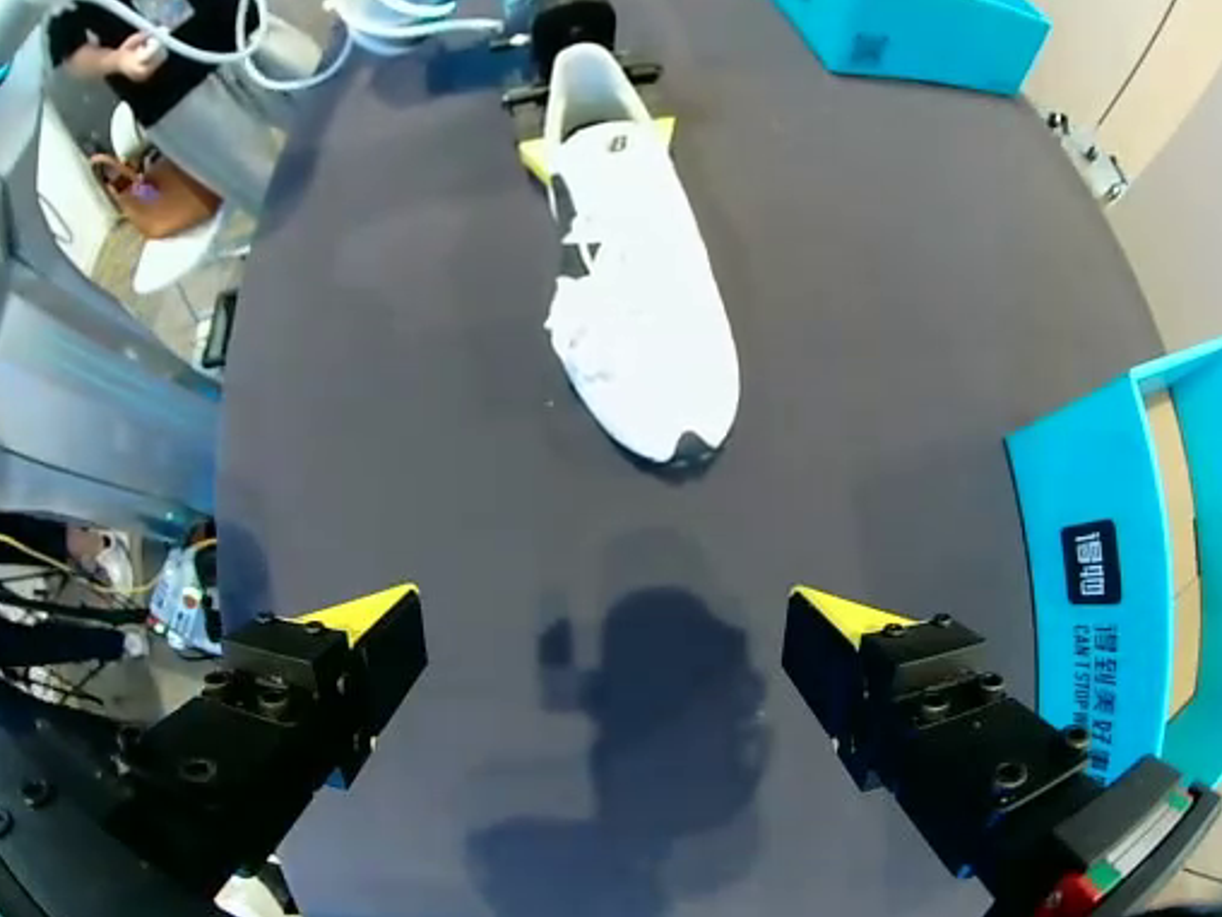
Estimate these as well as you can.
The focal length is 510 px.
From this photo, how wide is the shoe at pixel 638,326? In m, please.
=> 0.089 m.
